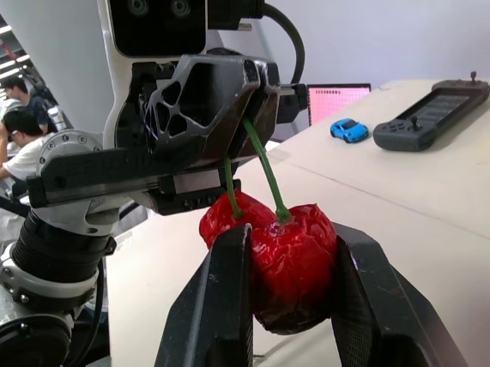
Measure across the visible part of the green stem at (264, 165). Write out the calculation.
Actual span ≈ 2.7 cm
Edge pixels: (249, 120), (285, 222)
Span in the image = √((285 - 249)² + (222 - 120)²) = 108 px
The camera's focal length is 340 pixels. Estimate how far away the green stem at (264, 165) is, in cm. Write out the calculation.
Distance = focal length × actual span / span in the image = 340 × 2.7 / 108 = 8.5 cm
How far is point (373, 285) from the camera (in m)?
0.064
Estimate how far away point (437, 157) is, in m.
0.471
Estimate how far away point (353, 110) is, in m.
0.761
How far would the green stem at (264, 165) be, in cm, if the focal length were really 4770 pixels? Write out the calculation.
Distance = focal length × actual span / span in the image = 4770 × 2.7 / 108 = 119.2 cm
